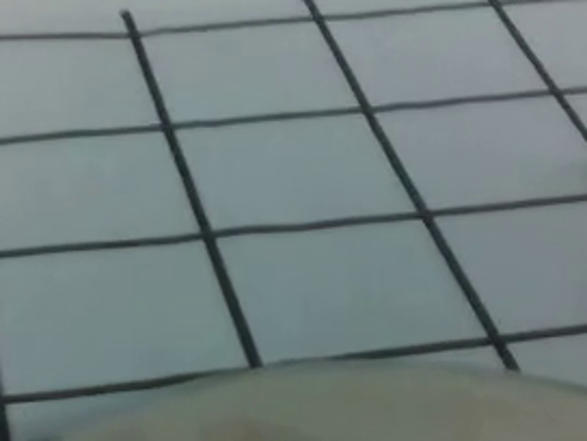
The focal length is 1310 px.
How far away does pixel (52,3) sit from the point where this was shot?
Answer:
12.7 inches.
Tell me if pixel (100,236) is nearer to the camera than 4 inches. Reply YES or NO.
Answer:
NO.
If you measured straight from pixel (396,104) to pixel (52,3) with a ruler, what would you get?
Answer:
3.4 inches.
